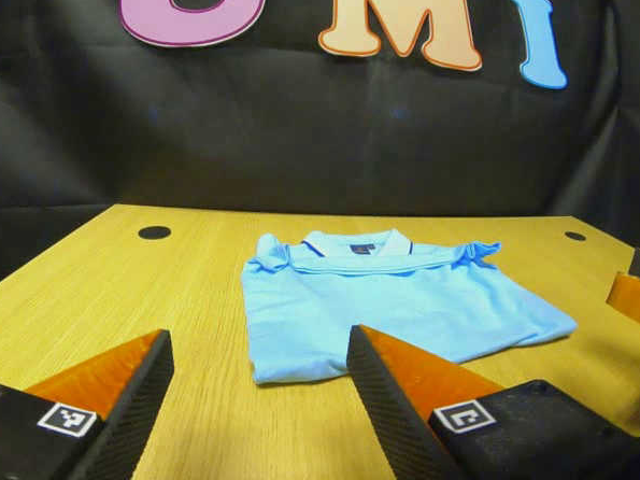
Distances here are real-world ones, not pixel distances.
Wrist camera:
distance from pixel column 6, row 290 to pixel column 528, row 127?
36.2 in
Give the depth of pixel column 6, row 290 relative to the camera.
10.4 in
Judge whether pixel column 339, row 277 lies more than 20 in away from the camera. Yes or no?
no
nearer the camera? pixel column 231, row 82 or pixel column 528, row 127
pixel column 231, row 82
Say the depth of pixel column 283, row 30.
18.4 in
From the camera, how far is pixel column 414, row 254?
19.6 in
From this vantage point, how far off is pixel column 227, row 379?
9.4 in
